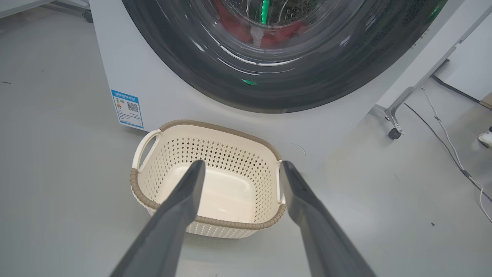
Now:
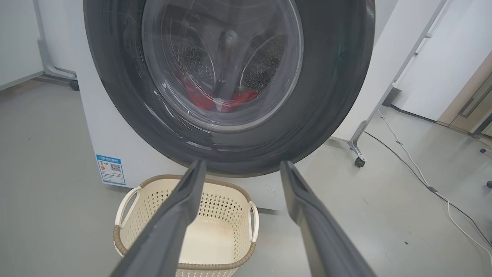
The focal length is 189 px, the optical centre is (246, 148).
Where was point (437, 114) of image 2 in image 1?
[482, 93]
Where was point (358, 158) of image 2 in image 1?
[394, 129]
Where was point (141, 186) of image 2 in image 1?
[161, 129]
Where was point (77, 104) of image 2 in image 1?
[91, 35]
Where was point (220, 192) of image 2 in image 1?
[244, 146]
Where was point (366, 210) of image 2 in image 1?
[394, 184]
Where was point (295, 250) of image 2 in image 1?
hidden
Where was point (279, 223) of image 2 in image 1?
hidden
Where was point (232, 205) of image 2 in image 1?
[257, 162]
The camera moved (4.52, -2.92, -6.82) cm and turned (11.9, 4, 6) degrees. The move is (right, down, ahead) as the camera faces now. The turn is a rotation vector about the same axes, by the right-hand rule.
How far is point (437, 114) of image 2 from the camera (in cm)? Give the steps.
Same point in image 1: (482, 93)
Lens distortion: too large to triangulate
Depth ≈ 294.2 cm
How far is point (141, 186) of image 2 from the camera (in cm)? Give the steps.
Same point in image 1: (161, 129)
Lens distortion: small
Without the rotation = (161, 129) rotated by (-11.9, -4, -6) degrees = (145, 178)
Disparity in y = 178 − 186 = -8 px, too small to triangulate
Depth ≈ 44.3 cm
